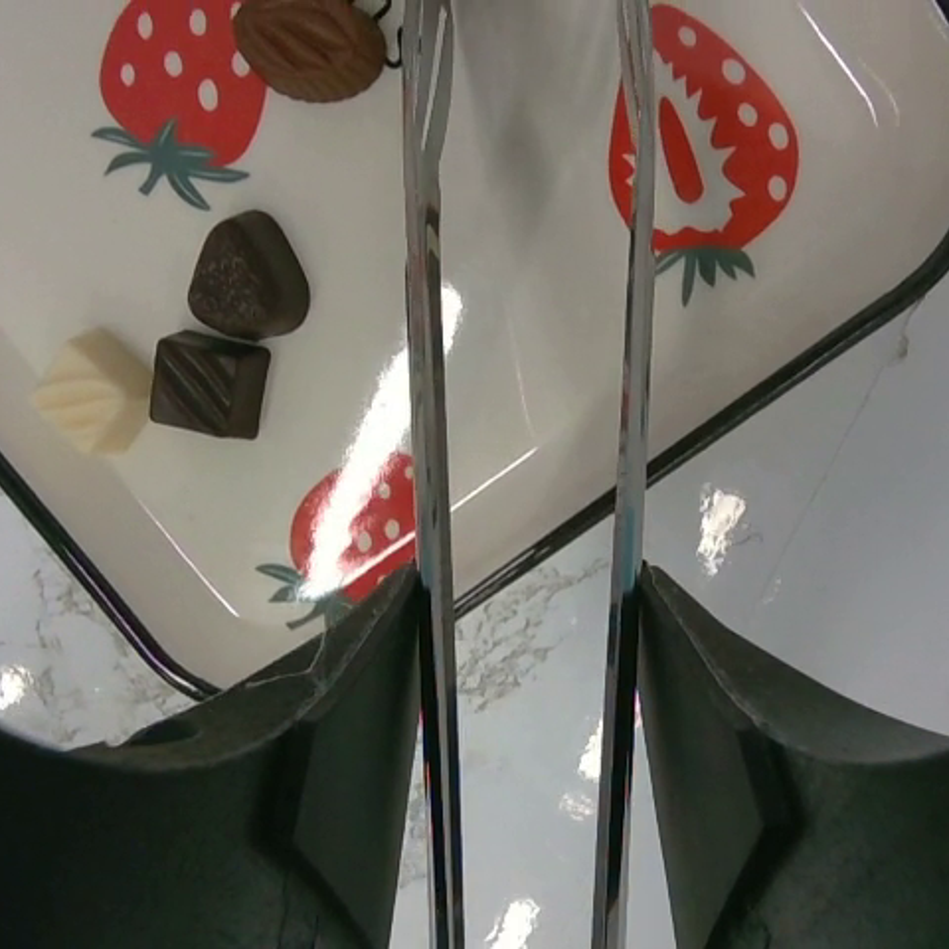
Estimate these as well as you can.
Looking down the gripper's axis, how far ahead of the tips is the tray located at (833, 127)?
=> 4.1 inches
Relative to where the hand is now, is the tray located at (833, 127) left or right?
=> Right
